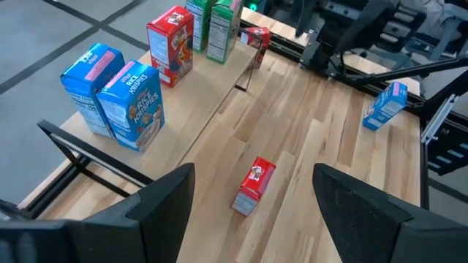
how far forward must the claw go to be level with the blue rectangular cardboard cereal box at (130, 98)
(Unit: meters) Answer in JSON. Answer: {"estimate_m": 0.185}
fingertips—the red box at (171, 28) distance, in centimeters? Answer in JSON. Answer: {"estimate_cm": 33.1}
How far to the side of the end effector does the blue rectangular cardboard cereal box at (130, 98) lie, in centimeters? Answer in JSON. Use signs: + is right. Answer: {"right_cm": -13.7}
